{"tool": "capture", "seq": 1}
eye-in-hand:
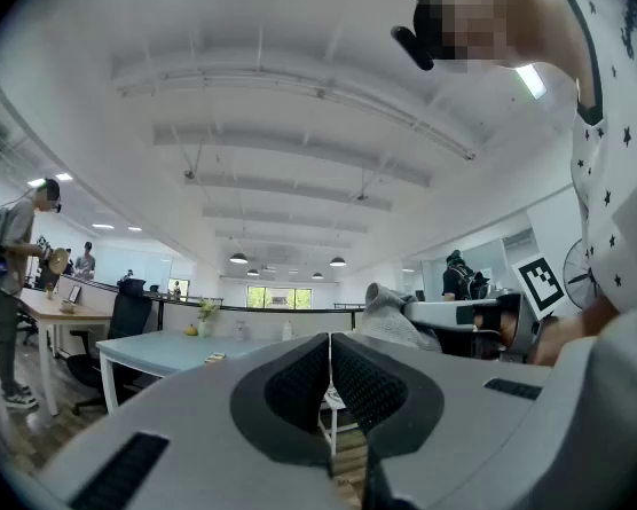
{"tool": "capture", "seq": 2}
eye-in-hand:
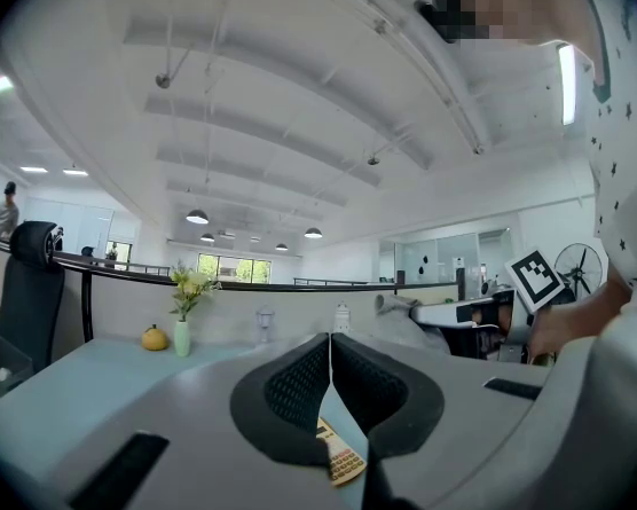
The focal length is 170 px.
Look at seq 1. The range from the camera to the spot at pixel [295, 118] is seven feet.
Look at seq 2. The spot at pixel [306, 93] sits six feet from the camera.
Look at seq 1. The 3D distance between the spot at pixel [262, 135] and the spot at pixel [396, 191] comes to eleven feet.
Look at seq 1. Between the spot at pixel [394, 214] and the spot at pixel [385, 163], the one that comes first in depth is the spot at pixel [385, 163].
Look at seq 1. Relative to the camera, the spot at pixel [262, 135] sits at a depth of eight feet.
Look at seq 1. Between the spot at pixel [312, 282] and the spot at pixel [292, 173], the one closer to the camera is the spot at pixel [292, 173].
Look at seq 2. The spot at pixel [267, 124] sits nine feet from the camera.
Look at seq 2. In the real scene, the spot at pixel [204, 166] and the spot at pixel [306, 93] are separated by ten feet, point to point.
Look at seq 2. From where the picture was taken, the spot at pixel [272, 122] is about nine feet away.
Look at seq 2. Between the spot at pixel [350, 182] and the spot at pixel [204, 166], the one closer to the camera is the spot at pixel [204, 166].
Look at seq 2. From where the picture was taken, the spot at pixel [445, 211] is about ten feet away.
